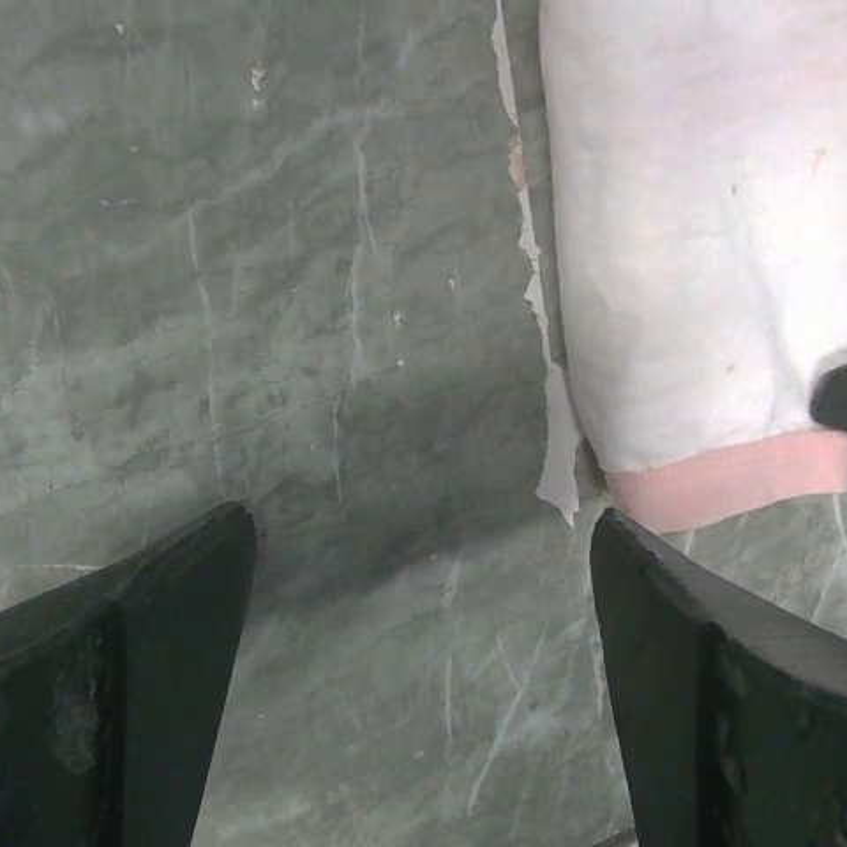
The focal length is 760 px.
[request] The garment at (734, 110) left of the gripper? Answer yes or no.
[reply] no
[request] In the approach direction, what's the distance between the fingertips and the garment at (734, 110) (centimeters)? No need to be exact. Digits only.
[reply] 6
